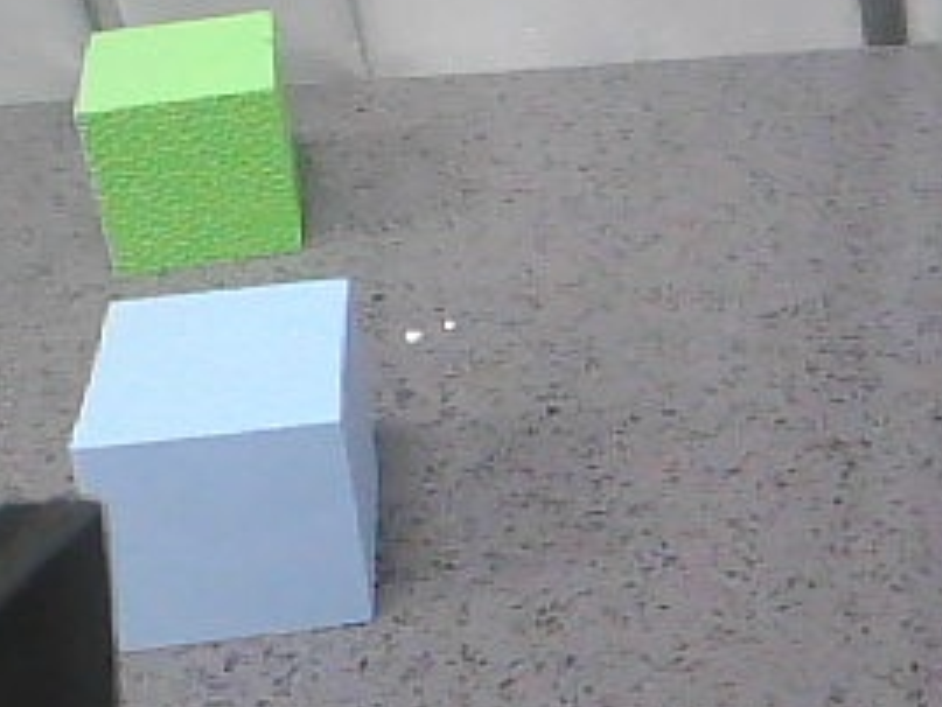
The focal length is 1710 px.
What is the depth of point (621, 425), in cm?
47.2
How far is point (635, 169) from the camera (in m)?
0.600
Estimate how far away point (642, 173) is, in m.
0.597
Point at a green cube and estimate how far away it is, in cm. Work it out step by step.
Location: (180, 106)
Opposite edges: (169, 25), (204, 260)
Span in the image = sqrt((204 - 169)**2 + (260 - 25)**2) = 238 px
Real span ~ 7.9 cm
Depth = focal length * real span / span in the image = 1710 * 7.9 / 238 = 56.8 cm
